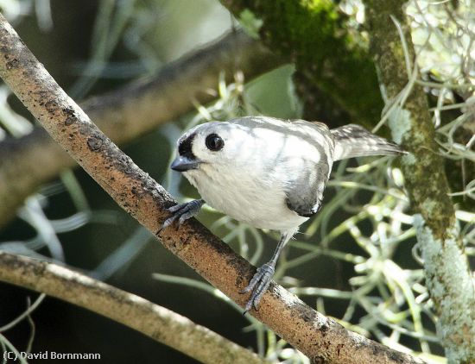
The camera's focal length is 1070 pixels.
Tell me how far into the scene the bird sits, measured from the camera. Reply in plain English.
Close to 43.3 centimeters.
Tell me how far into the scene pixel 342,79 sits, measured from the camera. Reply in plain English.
Close to 46.9 centimeters.
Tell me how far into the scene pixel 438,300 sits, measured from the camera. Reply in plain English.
Close to 41.9 centimeters.
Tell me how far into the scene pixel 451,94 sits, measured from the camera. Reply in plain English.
Close to 48.5 centimeters.
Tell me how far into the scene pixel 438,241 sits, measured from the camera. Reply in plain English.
Close to 42.2 centimeters.
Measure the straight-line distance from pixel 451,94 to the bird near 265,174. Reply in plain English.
Around 10.7 centimeters, point to point.
